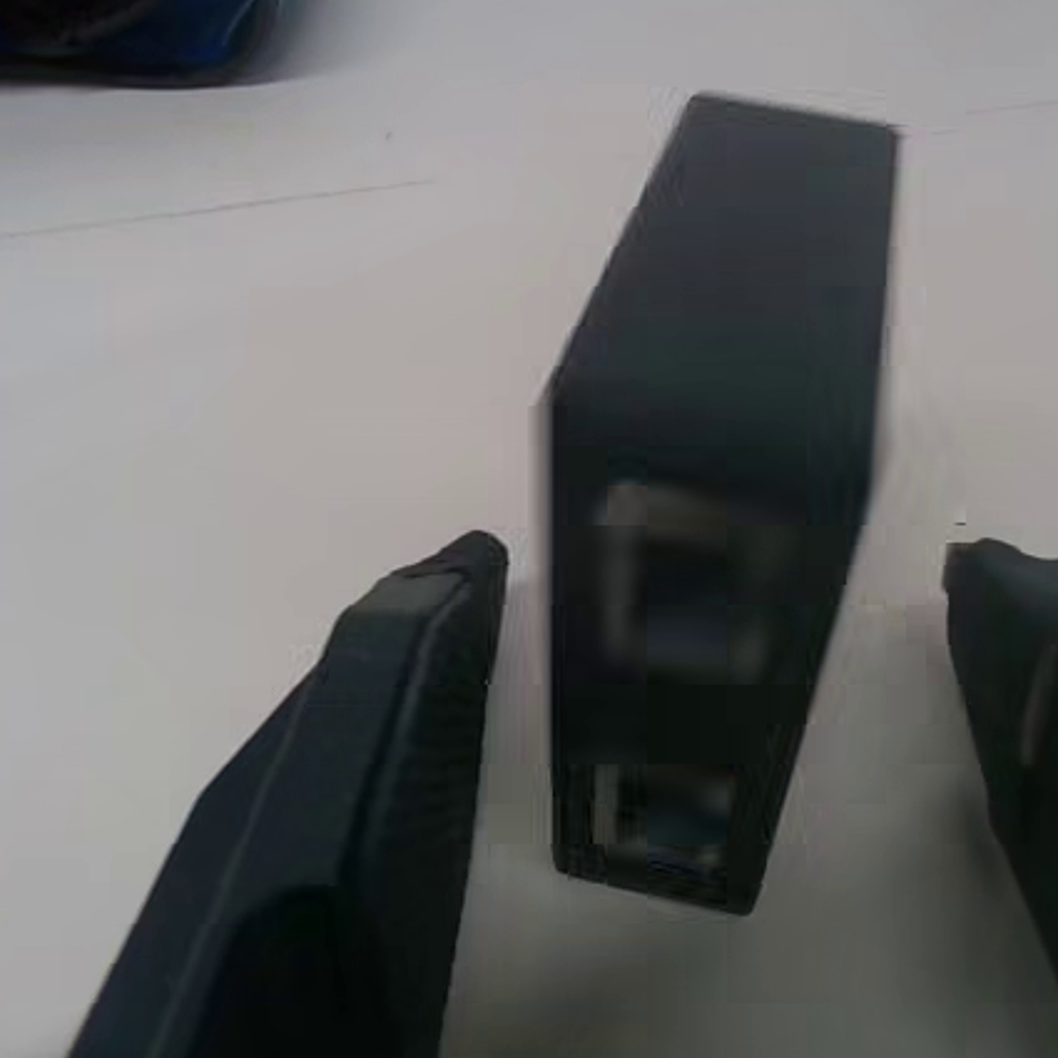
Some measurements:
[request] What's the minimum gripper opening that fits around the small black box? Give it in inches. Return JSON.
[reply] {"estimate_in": 0.8}
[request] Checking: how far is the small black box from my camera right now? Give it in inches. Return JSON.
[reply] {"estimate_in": 2.5}
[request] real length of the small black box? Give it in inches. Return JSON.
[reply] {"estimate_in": 3.0}
